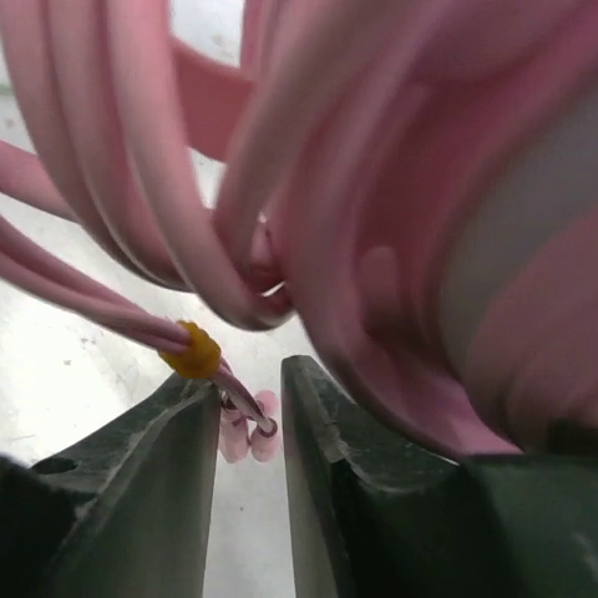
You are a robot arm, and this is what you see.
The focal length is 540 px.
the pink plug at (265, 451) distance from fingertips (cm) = 8.1
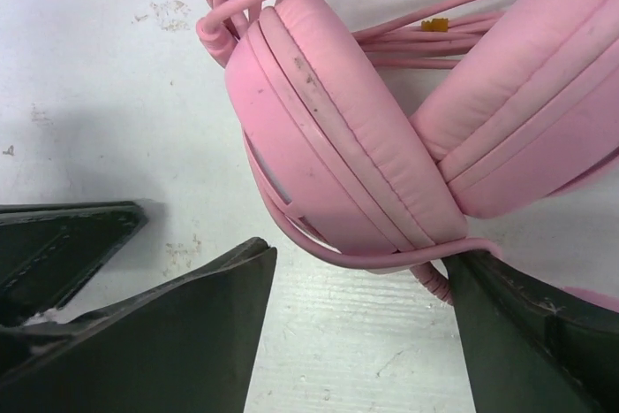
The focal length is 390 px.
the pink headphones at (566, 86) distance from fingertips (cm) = 9.0
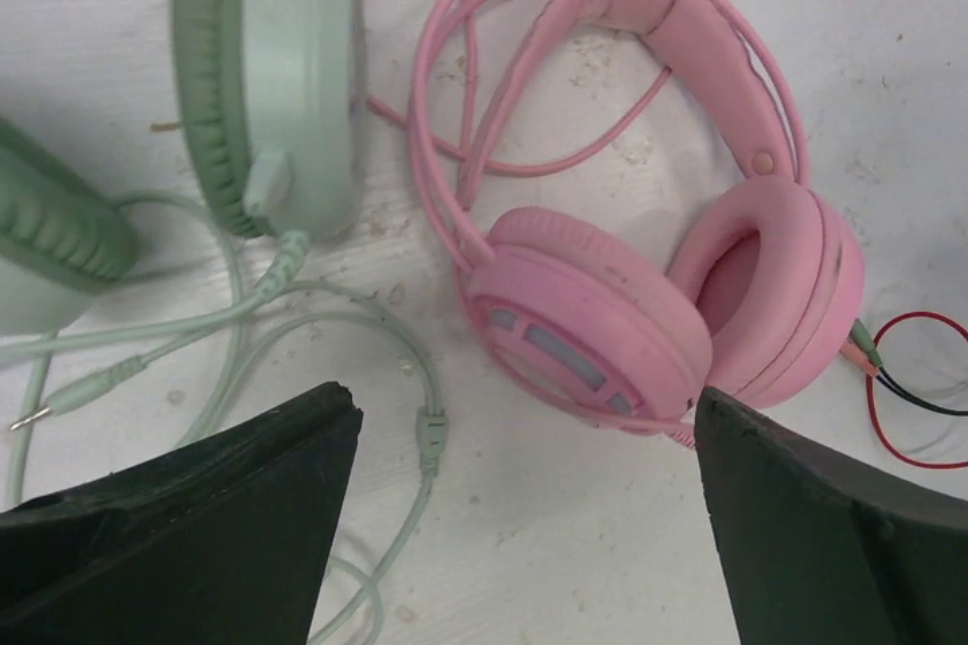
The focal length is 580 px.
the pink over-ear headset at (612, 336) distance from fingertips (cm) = 5.4
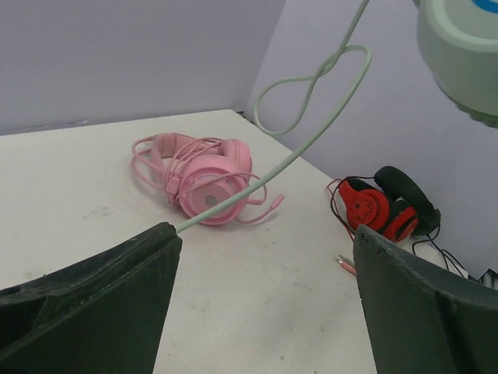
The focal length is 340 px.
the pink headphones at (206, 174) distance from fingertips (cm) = 33.5
